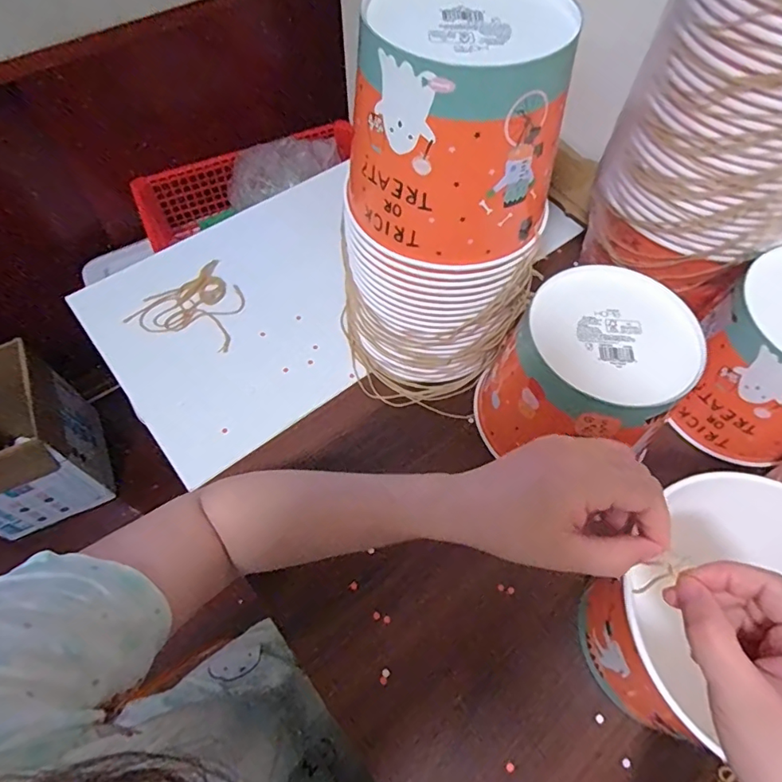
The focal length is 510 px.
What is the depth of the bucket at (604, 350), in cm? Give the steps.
Edge pixels: (486, 370), (704, 369)
Real span ≈ 18.7 cm
Span in the image = √((704 − 486)² + (370 − 369)²) = 218 px
Distance = focal length × real span / span in the image = 510 × 18.7 / 218 = 43.7 cm
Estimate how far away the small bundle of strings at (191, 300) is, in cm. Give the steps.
Edge pixels: (124, 318), (229, 347)
Real span ≈ 12.0 cm
Span in the image = √((229 − 124)² + (347 − 318)²) = 109 px
Distance = focal length × real span / span in the image = 510 × 12.0 / 109 = 56.1 cm
